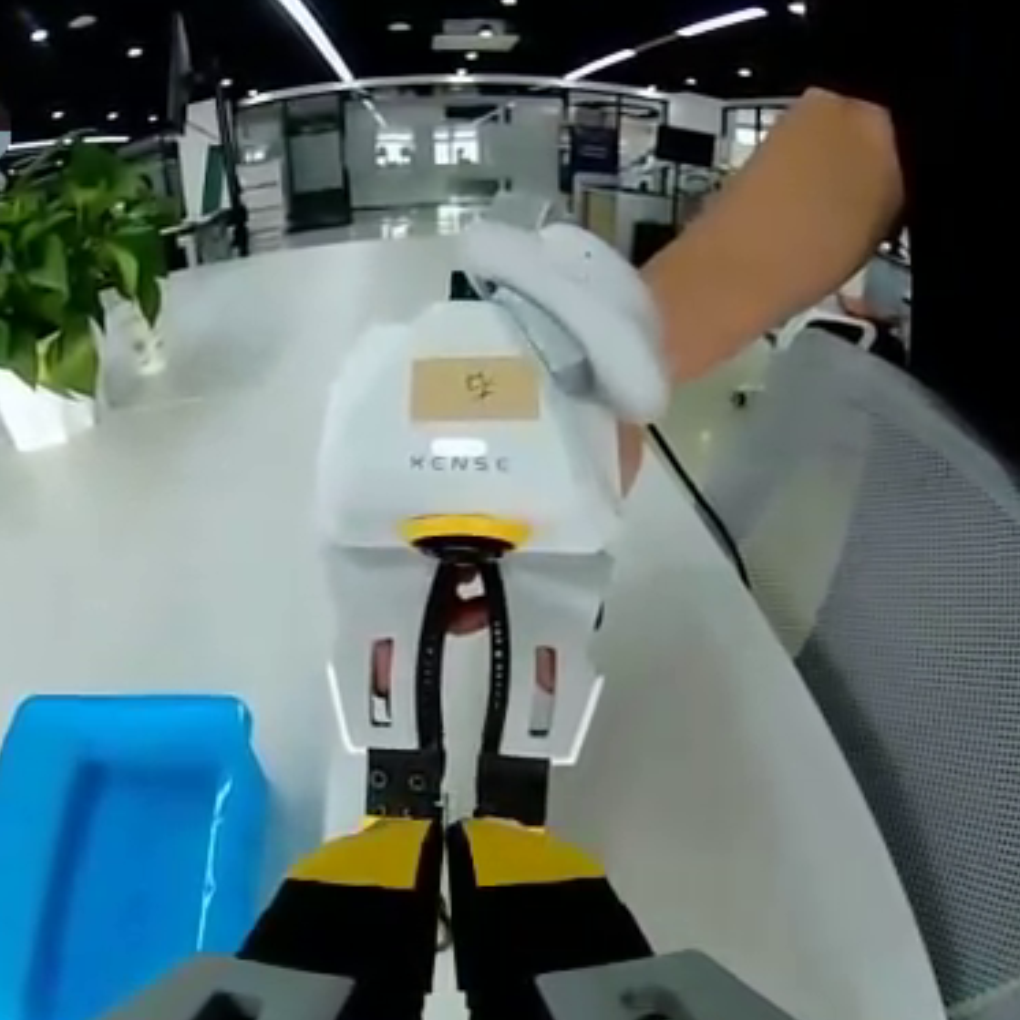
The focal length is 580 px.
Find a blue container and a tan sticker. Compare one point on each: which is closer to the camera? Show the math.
Blue container: pixel (116, 846), depth: about 20.9 cm
Tan sticker: pixel (449, 386), depth: about 10.9 cm
Compare the depths: 10.9 < 20.9
Closer: tan sticker
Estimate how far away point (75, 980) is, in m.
0.155
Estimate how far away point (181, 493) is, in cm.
44.3
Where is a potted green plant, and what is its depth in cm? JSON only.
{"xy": [42, 283], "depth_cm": 36.8}
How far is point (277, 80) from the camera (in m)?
4.128
